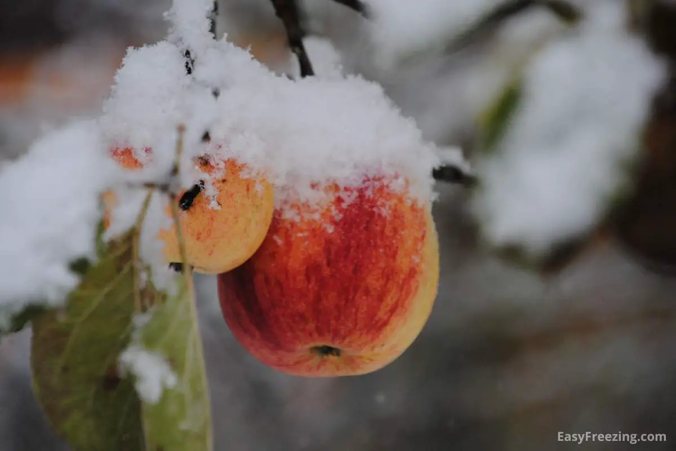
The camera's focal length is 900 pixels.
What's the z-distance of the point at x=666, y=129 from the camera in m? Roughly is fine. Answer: Around 0.39 m.
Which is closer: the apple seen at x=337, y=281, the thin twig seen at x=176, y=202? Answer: The thin twig.
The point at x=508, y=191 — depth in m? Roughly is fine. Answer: Around 0.43 m.
